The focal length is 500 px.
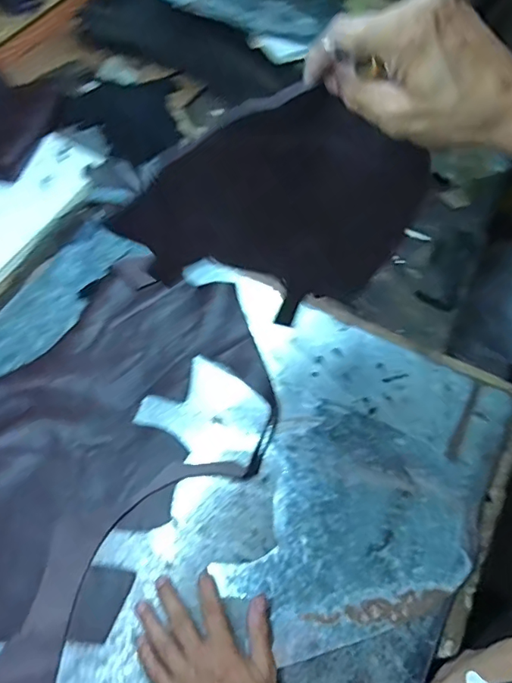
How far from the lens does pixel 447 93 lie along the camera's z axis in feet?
0.909

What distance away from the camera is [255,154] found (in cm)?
39.7

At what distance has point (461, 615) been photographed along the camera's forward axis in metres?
0.505

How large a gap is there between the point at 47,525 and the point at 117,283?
1.044 ft

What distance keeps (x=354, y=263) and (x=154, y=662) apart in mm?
420

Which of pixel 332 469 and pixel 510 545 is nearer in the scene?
pixel 332 469

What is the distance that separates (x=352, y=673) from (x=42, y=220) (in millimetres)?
673

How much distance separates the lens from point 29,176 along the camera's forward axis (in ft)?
2.416

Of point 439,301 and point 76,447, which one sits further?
point 439,301

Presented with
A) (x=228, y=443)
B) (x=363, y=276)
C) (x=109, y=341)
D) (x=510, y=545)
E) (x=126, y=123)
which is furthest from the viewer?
(x=510, y=545)

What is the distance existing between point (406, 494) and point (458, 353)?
0.851 metres

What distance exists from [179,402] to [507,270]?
0.939 m

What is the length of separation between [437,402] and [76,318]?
1.539 ft

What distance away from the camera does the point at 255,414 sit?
0.592 metres

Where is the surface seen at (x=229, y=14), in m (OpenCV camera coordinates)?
(-0.042, -0.523, 0.795)

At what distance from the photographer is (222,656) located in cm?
44.2

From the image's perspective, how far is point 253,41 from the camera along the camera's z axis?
782 mm

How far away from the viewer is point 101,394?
0.595 m

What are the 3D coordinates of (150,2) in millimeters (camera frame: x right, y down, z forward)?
(-176, -565, 830)

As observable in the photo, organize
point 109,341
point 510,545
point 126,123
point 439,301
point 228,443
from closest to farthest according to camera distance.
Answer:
point 228,443 → point 109,341 → point 439,301 → point 126,123 → point 510,545

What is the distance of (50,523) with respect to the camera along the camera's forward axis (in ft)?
1.711

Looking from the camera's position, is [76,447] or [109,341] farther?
[109,341]

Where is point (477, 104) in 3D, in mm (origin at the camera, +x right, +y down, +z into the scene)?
(122, -131, 274)
